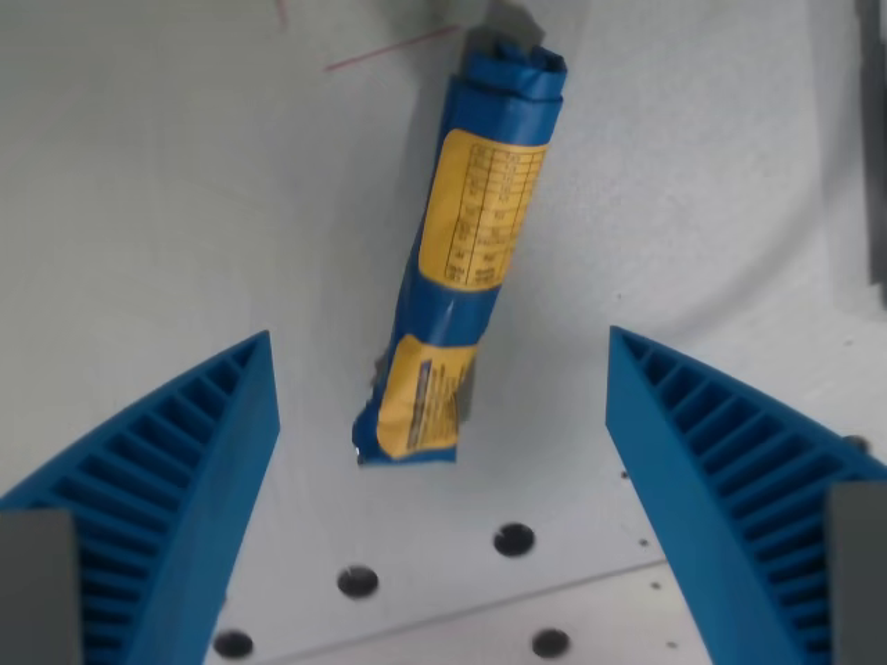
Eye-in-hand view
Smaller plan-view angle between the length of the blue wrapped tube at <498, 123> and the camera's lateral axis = 77 deg
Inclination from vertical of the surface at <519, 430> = 90 deg
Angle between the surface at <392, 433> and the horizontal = 21 deg
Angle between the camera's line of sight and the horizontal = 65 deg
